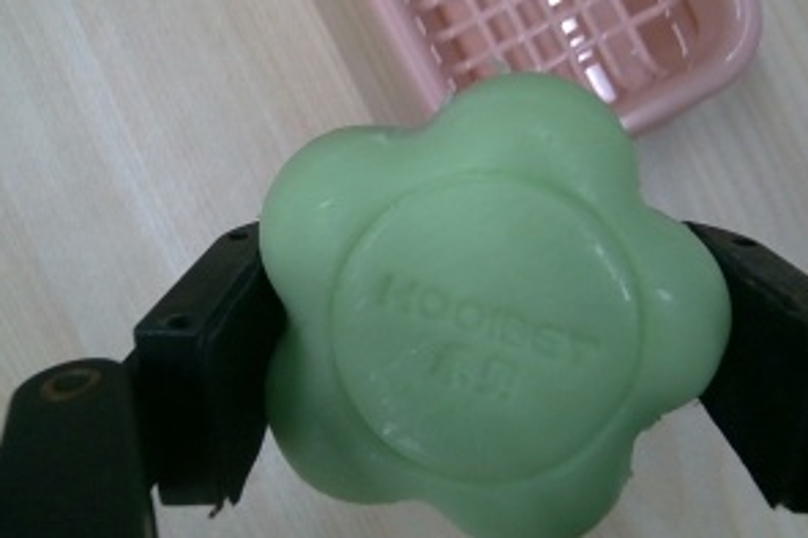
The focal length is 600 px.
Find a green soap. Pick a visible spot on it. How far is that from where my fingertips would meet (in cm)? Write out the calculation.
Where the fingertips would meet: pixel (469, 247), depth ≈ 11.2 cm
Green soap: pixel (506, 301), depth ≈ 6.7 cm
Ahead = object depth − fingertip depth = 6.7 − 11.2 = -4.5 cm
Right of the fingertips ≈ 0.1 cm
Down from the fingertips ≈ 0.3 cm
Distance = √(ahead² + right² + down²) = √((-4.5)² + 0.1² + 0.3²) = 4.5 cm
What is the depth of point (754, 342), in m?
0.08
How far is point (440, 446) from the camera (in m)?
0.07
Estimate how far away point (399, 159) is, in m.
0.07
